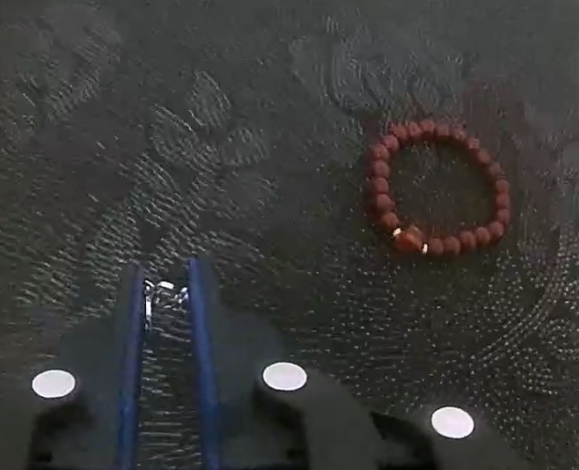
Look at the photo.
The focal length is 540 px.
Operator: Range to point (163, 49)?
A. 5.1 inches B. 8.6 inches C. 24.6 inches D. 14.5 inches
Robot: B
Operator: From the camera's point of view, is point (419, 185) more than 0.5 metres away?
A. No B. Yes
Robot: A
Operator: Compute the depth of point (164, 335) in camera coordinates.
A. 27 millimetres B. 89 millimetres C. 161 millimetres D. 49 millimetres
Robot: C
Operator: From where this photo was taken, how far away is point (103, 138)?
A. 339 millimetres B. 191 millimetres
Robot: B
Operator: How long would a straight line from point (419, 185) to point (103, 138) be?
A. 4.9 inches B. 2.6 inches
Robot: A
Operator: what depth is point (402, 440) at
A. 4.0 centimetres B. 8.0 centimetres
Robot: B
